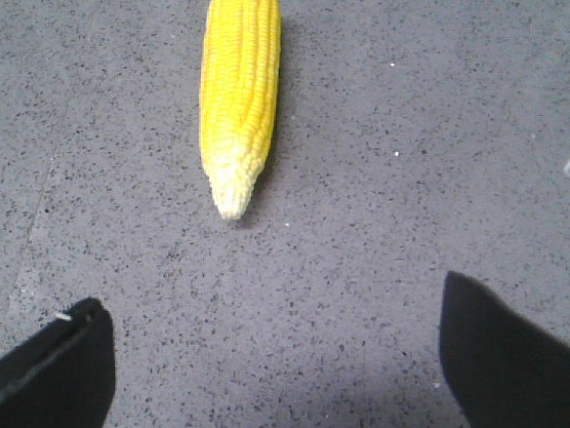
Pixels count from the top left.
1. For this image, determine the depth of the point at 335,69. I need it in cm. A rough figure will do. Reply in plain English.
Roughly 36 cm from the viewpoint.
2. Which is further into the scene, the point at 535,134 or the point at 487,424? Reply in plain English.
The point at 535,134, by depth.
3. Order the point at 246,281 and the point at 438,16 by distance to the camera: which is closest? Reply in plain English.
the point at 246,281
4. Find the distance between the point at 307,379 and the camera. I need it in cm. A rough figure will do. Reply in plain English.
The depth is 25 cm.
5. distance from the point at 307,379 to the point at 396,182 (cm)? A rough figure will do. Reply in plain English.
It comes to 13 cm.
